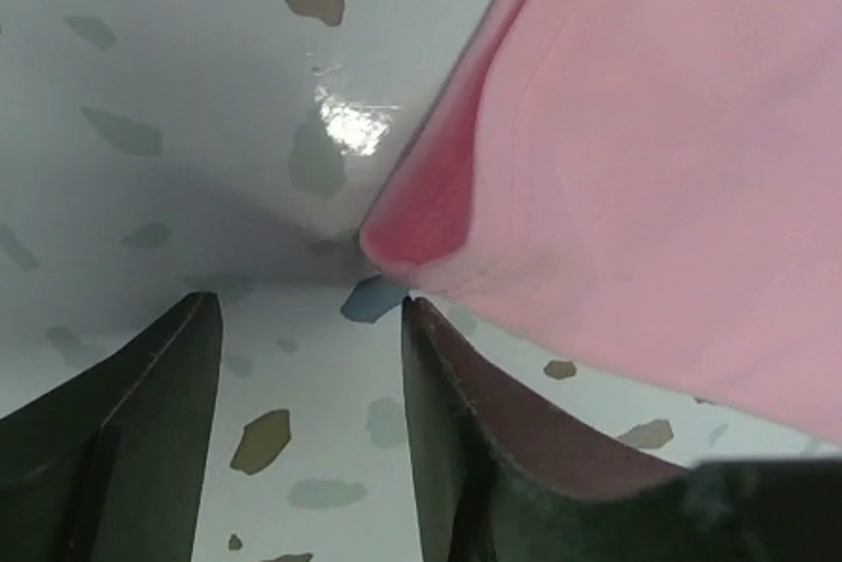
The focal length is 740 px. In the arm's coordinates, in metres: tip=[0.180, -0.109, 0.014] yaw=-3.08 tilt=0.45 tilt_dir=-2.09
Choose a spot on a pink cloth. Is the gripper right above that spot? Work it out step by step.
Pink cloth: at (670, 173)
Where the gripper would land: (299, 286)
Gap right in the image: about 0.088 m
Gap up in the image: about 0.016 m
Image right, in the arm's axes = (cos(yaw), sin(yaw)) = (cos(-3.08), sin(-3.08)) = (-0.998, -0.062)
Image up, in the arm's axes = (-sin(yaw), cos(yaw)) = (0.062, -0.998)
Move = gap right * image right + gap up * image up = 0.088 * (-0.998, -0.062) + 0.016 * (0.062, -0.998) = (-0.087, -0.021) m
Goal = tip + move = (0.180, -0.109) + (-0.087, -0.021) = (0.093, -0.130) m
Length of the move = sqrt((-0.087)^2 + (-0.021)^2) = 0.089 m
Lined up (within 0.02 m)? 0.089 >= 0.02, so no
